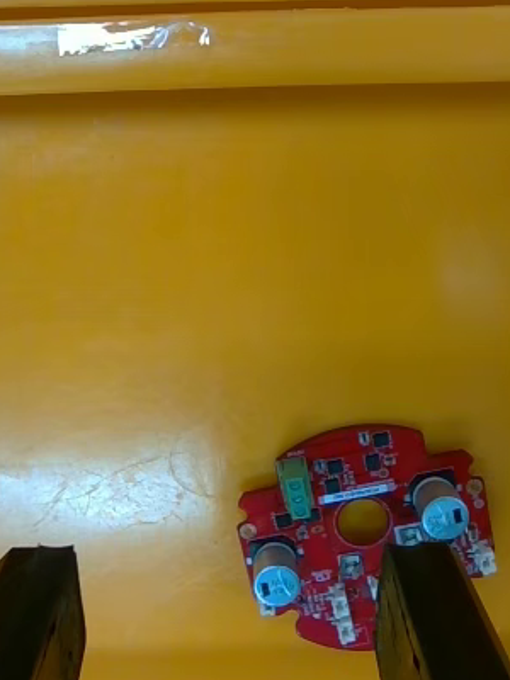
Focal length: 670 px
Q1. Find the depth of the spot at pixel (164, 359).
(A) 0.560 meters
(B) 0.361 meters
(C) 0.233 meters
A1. C

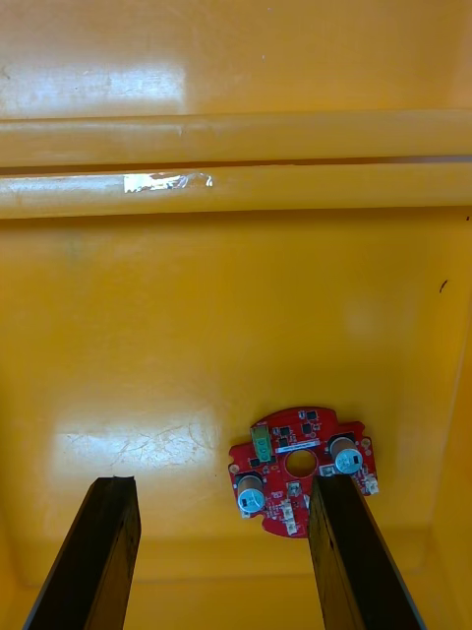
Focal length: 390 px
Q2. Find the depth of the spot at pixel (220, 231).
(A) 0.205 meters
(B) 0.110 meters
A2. A

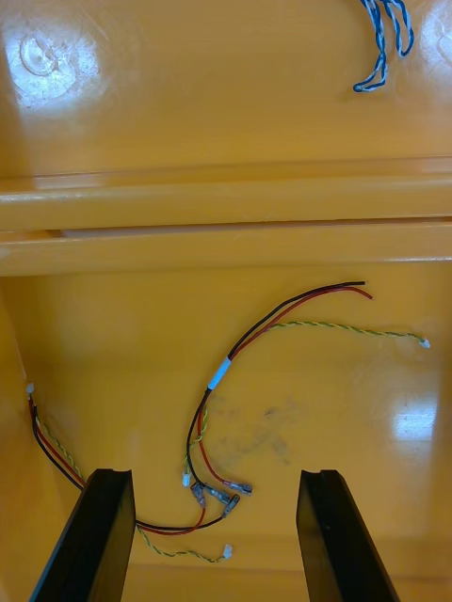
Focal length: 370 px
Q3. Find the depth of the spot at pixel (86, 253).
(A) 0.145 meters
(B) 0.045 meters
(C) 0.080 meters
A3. A

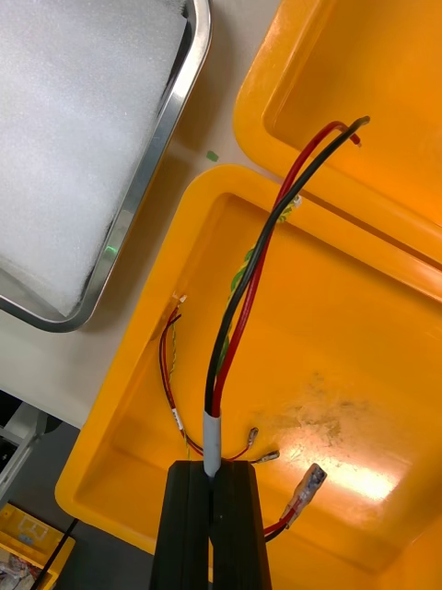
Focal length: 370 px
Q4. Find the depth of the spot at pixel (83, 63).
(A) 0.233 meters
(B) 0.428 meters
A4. A

